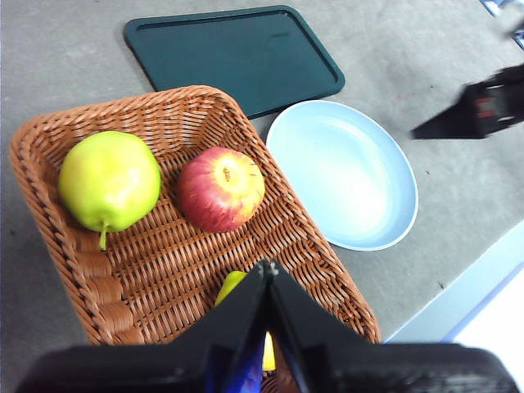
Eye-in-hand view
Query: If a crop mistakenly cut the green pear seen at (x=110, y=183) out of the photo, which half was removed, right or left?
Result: Left.
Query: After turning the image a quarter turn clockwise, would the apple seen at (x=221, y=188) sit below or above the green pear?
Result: Below.
